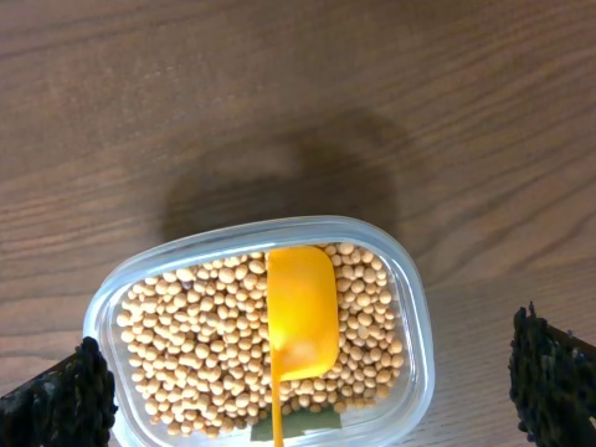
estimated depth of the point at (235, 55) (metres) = 0.23
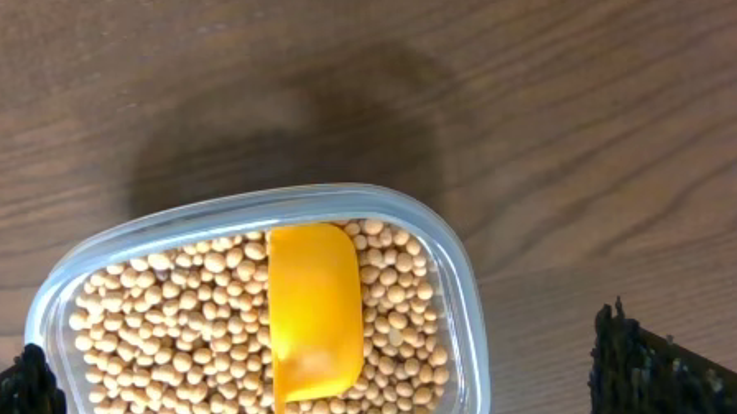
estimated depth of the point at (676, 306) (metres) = 0.28
